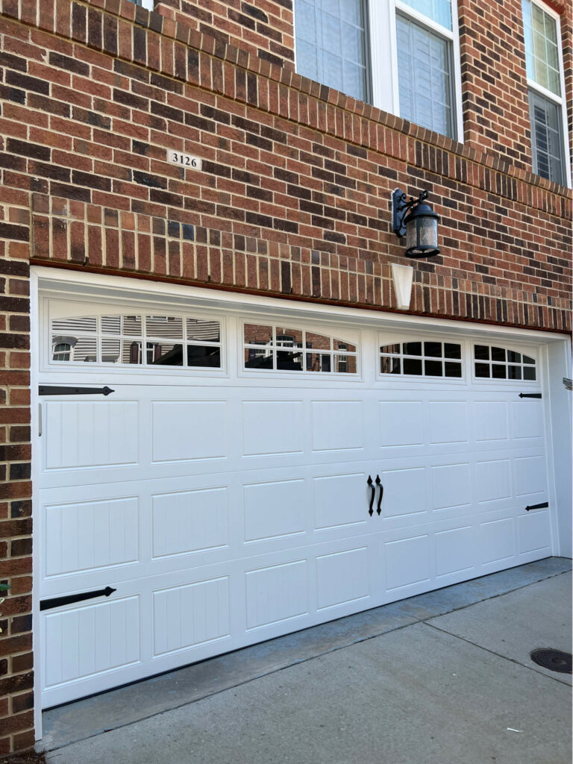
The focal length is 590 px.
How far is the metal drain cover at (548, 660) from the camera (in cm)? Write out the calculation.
Edge pixels: (529, 654), (572, 665)
Physical size ≈ 30.2 cm
Size in the image = √((572 - 529)² + (665 - 654)²) = 44 px
Depth = focal length · physical size / size in the image = 590 · 30.2 / 44 = 405.0 cm
